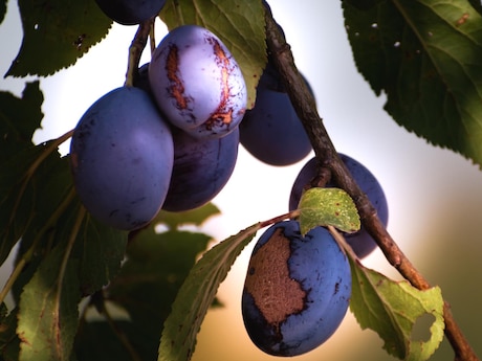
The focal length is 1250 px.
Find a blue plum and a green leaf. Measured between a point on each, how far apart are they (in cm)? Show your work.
Blue plum: pixel (122, 158), depth ~ 37.0 cm
Green leaf: pixel (193, 319), depth ~ 38.7 cm
Gap across the image ~ 5.3 cm
Depth gap = 38.7 - 37.0 = 1.7 cm
Total distance = sqrt(gap across the image**2 + depth gap**2) = sqrt(5.3**2 + 1.7**2) = 5.6 cm
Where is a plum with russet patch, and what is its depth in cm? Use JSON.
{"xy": [294, 289], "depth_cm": 40.4}
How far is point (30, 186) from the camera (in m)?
0.423
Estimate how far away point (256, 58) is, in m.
0.388
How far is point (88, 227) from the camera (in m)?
0.422
